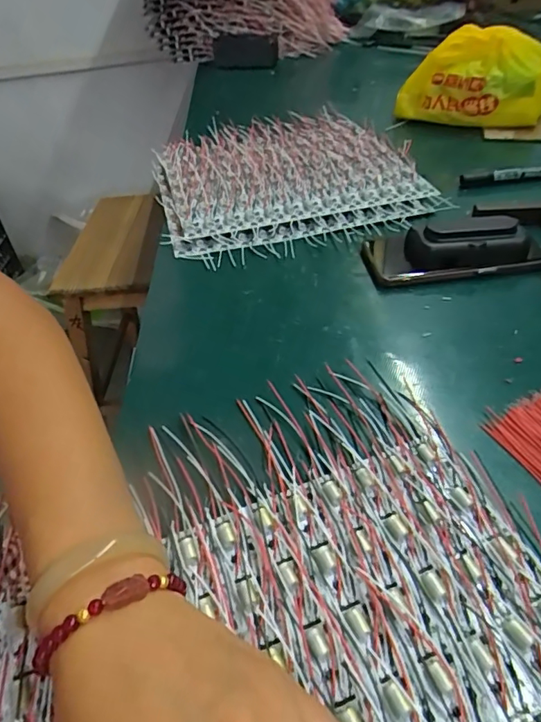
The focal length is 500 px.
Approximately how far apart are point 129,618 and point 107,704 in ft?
0.103

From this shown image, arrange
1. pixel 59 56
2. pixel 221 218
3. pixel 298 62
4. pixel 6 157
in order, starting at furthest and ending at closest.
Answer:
pixel 6 157, pixel 59 56, pixel 298 62, pixel 221 218

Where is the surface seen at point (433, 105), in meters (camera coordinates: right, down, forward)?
(0.235, -0.367, 0.705)

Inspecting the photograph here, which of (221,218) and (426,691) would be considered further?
(221,218)

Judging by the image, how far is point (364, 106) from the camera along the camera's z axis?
1.013 metres

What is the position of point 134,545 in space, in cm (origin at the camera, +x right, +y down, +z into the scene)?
(-6.0, 8.1, 22.2)

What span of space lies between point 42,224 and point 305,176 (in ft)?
3.794

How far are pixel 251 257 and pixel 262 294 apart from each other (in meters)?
0.067

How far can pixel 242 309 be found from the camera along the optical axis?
44.5 centimetres

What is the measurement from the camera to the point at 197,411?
1.181ft

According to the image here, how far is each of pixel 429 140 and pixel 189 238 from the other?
407mm

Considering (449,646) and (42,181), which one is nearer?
(449,646)

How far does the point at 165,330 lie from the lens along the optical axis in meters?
0.418

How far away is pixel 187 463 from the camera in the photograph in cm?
32.2

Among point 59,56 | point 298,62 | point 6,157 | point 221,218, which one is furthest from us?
point 6,157

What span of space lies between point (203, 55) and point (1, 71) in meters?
0.621

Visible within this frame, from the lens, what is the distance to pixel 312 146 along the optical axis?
25.63 inches

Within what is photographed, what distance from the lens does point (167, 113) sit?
1.173 meters

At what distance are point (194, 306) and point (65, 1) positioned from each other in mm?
1091

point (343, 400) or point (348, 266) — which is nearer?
point (343, 400)

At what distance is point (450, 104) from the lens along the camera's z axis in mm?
689

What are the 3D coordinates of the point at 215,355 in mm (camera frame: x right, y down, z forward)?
(-45, -4, 400)

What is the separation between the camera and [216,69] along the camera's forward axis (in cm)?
103.0
